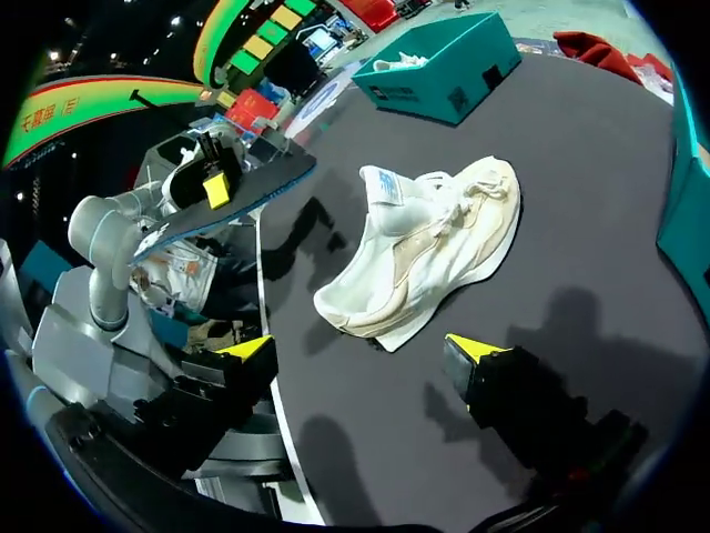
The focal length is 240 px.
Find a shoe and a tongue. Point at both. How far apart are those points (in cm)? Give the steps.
Shoe: at (439, 230), depth ≈ 20.9 cm
Tongue: at (397, 205), depth ≈ 19.3 cm
Offset across the image ≈ 4.6 cm
Depth offset = 20.9 - 19.3 = 1.6 cm
Distance = √(offset across the image² + depth offset²) = √(4.6² + 1.6²) = 4.9 cm
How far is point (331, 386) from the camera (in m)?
0.332
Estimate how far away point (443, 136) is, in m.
0.393
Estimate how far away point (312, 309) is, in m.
0.446
